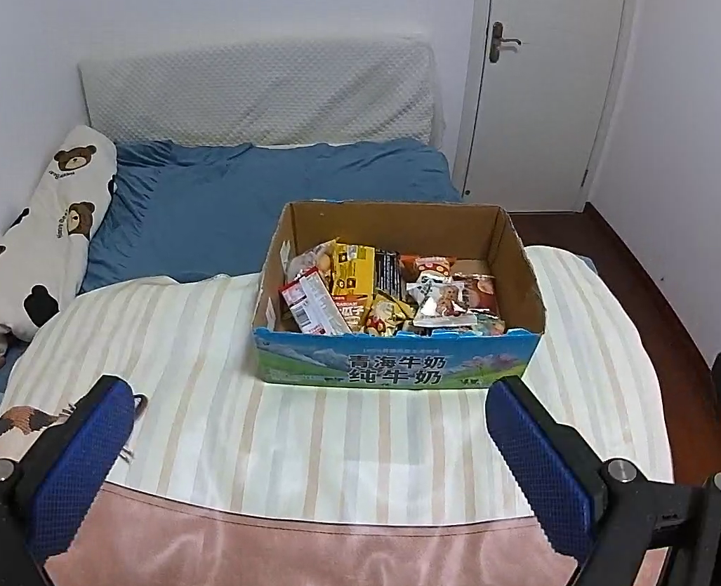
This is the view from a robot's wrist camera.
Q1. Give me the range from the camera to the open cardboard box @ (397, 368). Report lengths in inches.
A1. Depth: 20.9 inches.

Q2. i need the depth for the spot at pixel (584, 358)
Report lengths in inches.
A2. It's about 22.7 inches away.

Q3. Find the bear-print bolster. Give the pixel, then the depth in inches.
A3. (31, 245), 41.1 inches

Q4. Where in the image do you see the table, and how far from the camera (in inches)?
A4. I don't see any table in this image.

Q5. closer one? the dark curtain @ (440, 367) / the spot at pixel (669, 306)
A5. The camera can't see the dark curtain from here.

